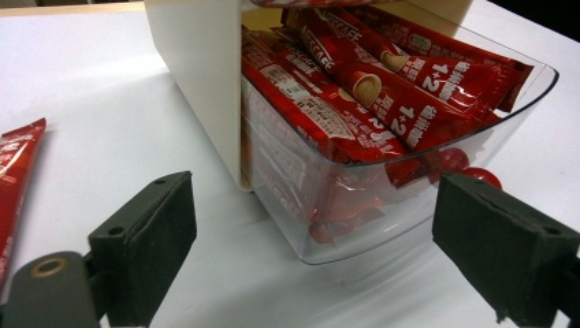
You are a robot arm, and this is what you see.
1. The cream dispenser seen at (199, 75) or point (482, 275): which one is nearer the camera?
I'd say point (482, 275).
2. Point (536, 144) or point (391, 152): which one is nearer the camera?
I'd say point (391, 152).
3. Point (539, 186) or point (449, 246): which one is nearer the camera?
I'd say point (449, 246).
